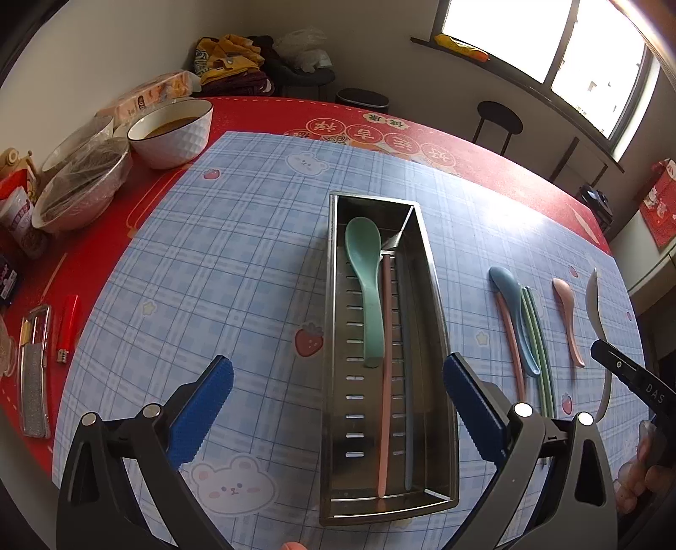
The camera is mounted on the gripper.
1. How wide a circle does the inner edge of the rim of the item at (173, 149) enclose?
142 mm
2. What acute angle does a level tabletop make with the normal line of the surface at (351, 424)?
89°
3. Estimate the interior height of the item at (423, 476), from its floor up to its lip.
39 mm
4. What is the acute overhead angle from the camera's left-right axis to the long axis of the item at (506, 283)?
83°
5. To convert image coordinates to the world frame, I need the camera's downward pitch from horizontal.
56°
